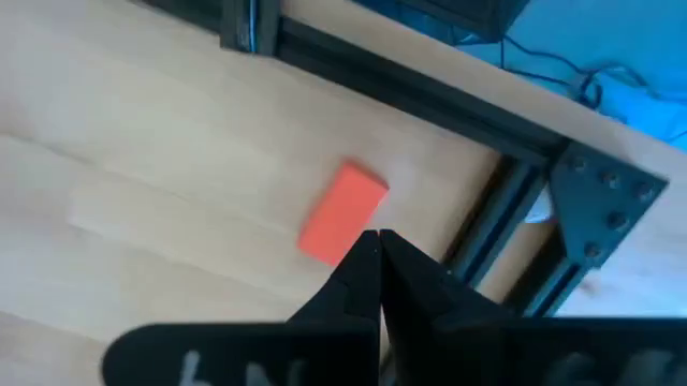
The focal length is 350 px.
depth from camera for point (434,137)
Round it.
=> about 8 inches
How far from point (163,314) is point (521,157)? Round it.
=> about 10 inches
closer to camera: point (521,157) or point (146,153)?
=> point (521,157)
